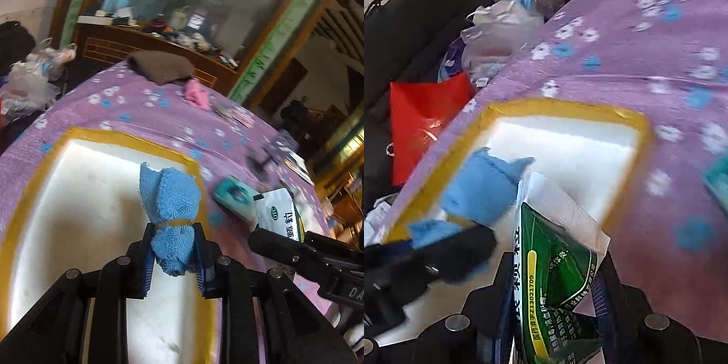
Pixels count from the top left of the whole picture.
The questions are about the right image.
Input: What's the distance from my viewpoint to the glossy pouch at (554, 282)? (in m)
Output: I'd estimate 0.105 m.
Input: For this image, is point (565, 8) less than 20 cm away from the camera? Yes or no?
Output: no
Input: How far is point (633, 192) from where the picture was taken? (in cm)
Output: That's 24.2 cm.
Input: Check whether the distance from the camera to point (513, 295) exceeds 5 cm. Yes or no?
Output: yes
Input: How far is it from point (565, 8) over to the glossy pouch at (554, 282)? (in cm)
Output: I get 47.7 cm.
